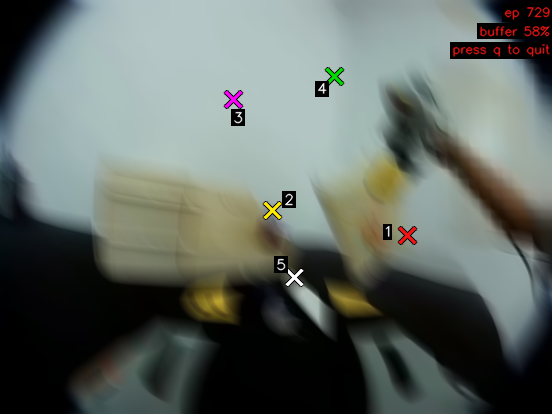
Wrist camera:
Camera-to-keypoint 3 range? 43.8 centimeters
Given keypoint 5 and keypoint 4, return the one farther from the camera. keypoint 4
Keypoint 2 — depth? 59.6 centimeters
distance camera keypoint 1 52.2 centimeters
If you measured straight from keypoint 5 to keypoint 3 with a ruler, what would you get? 47.8 centimeters
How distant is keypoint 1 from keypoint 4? 78.4 centimeters
